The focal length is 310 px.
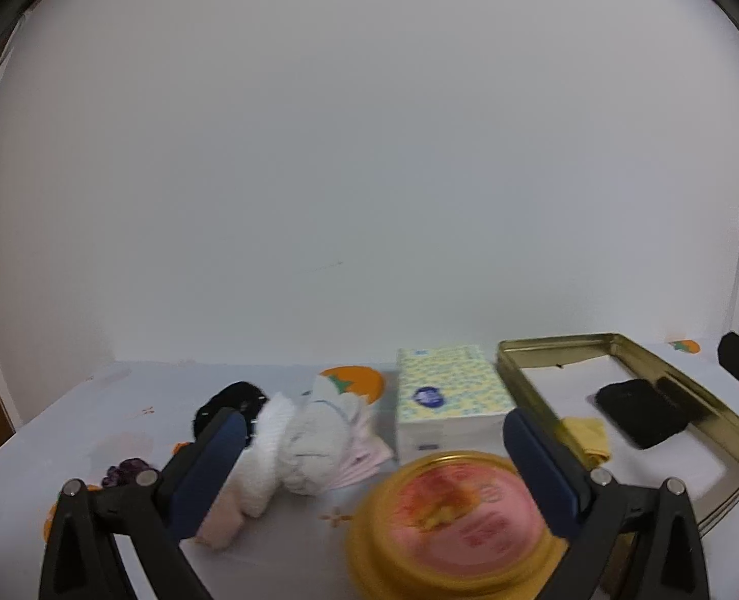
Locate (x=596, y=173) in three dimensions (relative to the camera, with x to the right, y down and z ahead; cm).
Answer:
(31.0, -17.9, 32.3)

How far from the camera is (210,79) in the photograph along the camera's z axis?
0.317 meters

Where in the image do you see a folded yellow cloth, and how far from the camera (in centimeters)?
(589,435), 20.0 centimeters

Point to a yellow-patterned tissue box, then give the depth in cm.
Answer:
(451, 397), 23.1 cm

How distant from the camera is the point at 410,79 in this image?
1.020 ft

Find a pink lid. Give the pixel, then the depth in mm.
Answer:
[454, 534], 109 mm

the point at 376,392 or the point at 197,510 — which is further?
the point at 376,392

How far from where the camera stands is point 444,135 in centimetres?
33.2

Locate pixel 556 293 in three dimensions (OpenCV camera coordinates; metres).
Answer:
(0.258, -0.012, 0.379)

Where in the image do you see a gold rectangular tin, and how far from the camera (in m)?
[540,348], 0.342 m

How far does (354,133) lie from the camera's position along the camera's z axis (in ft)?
1.115

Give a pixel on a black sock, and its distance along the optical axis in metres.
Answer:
(232,399), 0.265 metres

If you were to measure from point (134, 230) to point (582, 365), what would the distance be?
2.245ft

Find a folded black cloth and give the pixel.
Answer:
(642, 415)

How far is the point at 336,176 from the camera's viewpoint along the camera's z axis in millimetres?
358

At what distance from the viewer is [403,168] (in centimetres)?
34.9

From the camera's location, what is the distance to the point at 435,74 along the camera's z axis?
0.305 meters

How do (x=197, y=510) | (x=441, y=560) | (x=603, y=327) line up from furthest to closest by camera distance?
(x=603, y=327), (x=441, y=560), (x=197, y=510)

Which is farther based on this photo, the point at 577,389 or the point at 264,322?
the point at 264,322

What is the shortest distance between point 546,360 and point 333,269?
0.964ft

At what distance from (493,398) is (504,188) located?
257mm

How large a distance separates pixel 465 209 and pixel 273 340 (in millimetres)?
309

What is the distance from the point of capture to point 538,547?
0.090 meters
